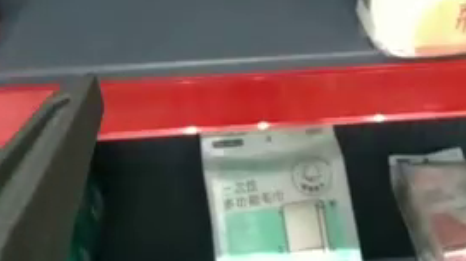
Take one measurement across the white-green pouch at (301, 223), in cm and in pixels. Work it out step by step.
Physical size ≈ 15.9 cm
Opposite edges: (215, 237), (351, 216)
Apparent size = √((351 - 215)² + (237 - 216)²) = 138 px
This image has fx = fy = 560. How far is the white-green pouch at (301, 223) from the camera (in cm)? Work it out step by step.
Distance = focal length · physical size / apparent size = 560 · 15.9 / 138 = 64.5 cm
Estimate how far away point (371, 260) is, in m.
0.702
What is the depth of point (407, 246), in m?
0.713
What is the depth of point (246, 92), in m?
0.365
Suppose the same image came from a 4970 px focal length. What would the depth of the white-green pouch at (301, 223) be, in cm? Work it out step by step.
Distance = focal length · physical size / apparent size = 4970 · 15.9 / 138 = 572.6 cm
